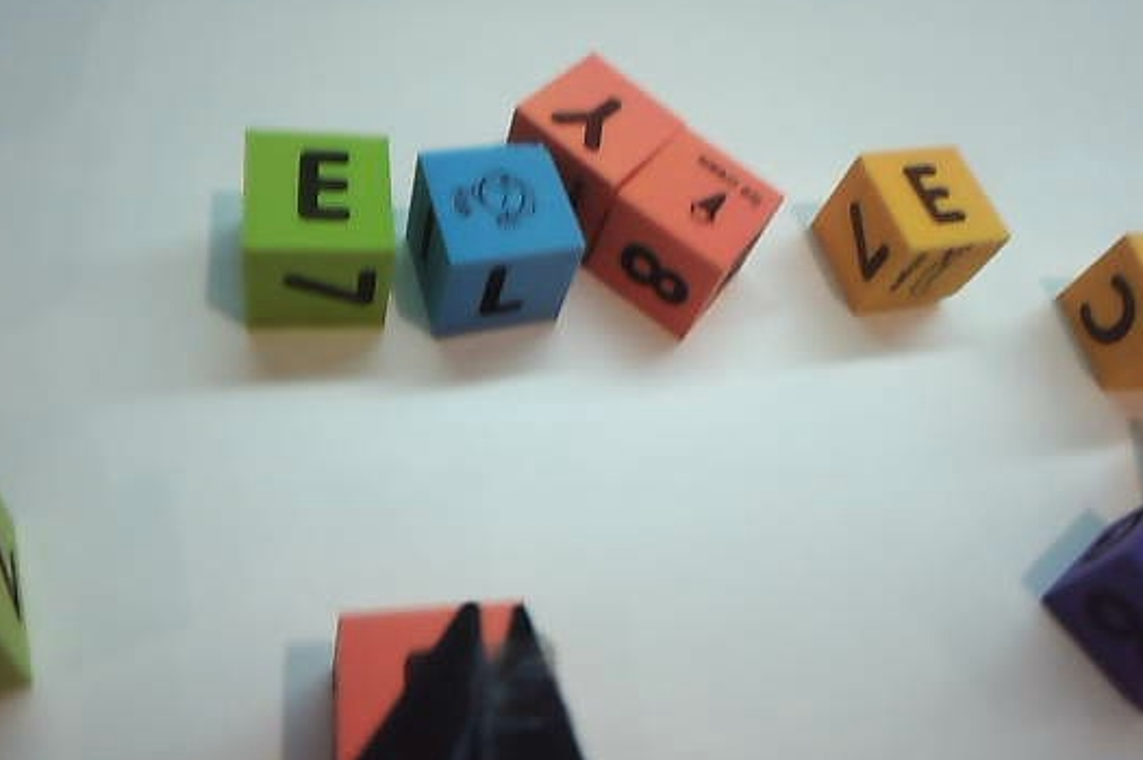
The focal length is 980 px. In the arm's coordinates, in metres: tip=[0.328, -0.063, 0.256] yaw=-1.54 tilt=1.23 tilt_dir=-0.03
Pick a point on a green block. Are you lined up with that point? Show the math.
Green block: at (320, 224)
Going straight down, the gripper lands: below the image
Offset right in the image ~ -0.054 m
Offset up in the image ~ 0.191 m
Image right, in the arm's axes = (cos(yaw), sin(yaw)) = (cos(-1.54), sin(-1.54)) = (0.031, -1.000)
Image up, in the arm's axes = (-sin(yaw), cos(yaw)) = (1.000, 0.031)
Move = offset right * image right + offset up * image up = -0.054 * (0.031, -1.000) + 0.191 * (1.000, 0.031) = (0.189, 0.060) m
New position = tip + move = (0.328, -0.063) + (0.189, 0.060) = (0.517, -0.003) m
Length of the move = sqrt(0.189**2 + 0.060**2) = 0.198 m
Lined up (within 0.02 m)? 0.198 >= 0.02, so no
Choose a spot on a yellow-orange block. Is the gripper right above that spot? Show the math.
Yellow-orange block: at (909, 226)
Going straight down, the gripper lands: below the image
Offset right in the image ~ 0.170 m
Offset up in the image ~ 0.238 m
Image right, in the arm's axes = (cos(yaw), sin(yaw)) = (cos(-1.54), sin(-1.54)) = (0.031, -1.000)
Image up, in the arm's axes = (-sin(yaw), cos(yaw)) = (1.000, 0.031)
Move = offset right * image right + offset up * image up = 0.170 * (0.031, -1.000) + 0.238 * (1.000, 0.031) = (0.243, -0.163) m
New position = tip + move = (0.328, -0.063) + (0.243, -0.163) = (0.571, -0.226) m
Length of the move = sqrt(0.243**2 + (-0.163)**2) = 0.293 m
Lined up (within 0.02 m)? 0.293 >= 0.02, so no
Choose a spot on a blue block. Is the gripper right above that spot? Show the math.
Blue block: at (494, 237)
Going straight down, the gripper lands: below the image
Offset right in the image ~ 0.004 m
Offset up in the image ~ 0.197 m
Image right, in the arm's axes = (cos(yaw), sin(yaw)) = (cos(-1.54), sin(-1.54)) = (0.031, -1.000)
Image up, in the arm's axes = (-sin(yaw), cos(yaw)) = (1.000, 0.031)
Move = offset right * image right + offset up * image up = 0.004 * (0.031, -1.000) + 0.197 * (1.000, 0.031) = (0.197, 0.002) m
New position = tip + move = (0.328, -0.063) + (0.197, 0.002) = (0.525, -0.061) m
Length of the move = sqrt(0.197**2 + 0.002**2) = 0.197 m
Lined up (within 0.02 m)? 0.197 >= 0.02, so no
